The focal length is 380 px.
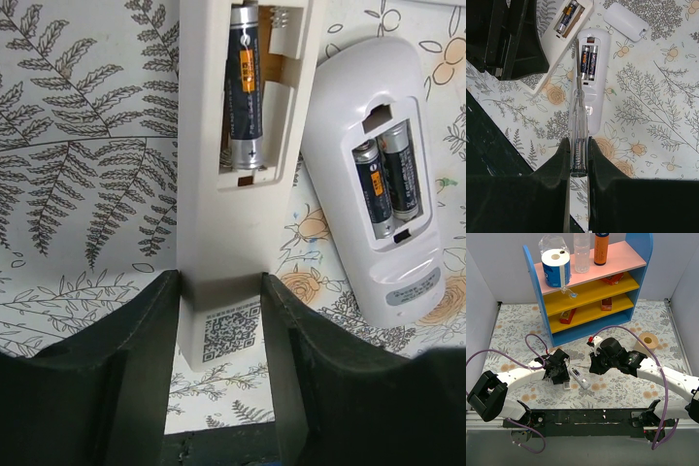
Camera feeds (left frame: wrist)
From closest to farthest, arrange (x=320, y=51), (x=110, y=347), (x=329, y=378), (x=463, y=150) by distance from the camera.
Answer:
(x=329, y=378), (x=110, y=347), (x=320, y=51), (x=463, y=150)

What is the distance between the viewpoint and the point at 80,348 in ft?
0.242

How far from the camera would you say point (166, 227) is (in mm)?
147

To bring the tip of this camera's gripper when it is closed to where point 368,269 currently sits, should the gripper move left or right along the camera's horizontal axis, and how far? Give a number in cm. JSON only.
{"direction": "right", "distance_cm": 6.3}

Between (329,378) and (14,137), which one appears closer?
(329,378)

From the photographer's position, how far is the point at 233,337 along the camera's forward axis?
0.161m

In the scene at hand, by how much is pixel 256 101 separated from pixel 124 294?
9.7cm

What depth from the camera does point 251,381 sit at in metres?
0.220

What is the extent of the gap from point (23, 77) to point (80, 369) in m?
0.094

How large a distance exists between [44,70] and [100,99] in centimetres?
1.7

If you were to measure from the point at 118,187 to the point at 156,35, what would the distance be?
0.166 feet

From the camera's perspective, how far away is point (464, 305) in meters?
0.237

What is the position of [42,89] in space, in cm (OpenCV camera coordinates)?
(-5.6, -4.2, 10.9)

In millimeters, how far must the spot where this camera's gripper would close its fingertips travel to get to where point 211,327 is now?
19

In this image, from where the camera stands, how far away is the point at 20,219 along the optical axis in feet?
0.423

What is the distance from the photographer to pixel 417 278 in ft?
0.563

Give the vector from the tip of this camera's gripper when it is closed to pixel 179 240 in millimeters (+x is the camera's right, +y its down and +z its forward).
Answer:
(-14, -16, -12)

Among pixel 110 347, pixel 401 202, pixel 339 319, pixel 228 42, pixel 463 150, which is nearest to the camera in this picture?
pixel 110 347

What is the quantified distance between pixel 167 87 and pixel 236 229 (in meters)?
0.050

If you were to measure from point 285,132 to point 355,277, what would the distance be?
0.284 feet

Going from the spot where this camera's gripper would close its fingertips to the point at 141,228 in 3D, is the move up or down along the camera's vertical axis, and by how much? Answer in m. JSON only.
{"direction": "up", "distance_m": 0.021}

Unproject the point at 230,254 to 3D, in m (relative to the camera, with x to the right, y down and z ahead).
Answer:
(-0.001, 0.008, 0.135)

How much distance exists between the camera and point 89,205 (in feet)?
0.436

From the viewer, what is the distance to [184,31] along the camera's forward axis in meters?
0.098

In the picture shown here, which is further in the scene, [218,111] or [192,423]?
[192,423]

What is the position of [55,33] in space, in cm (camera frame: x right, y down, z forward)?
(-4.9, -5.5, 10.3)
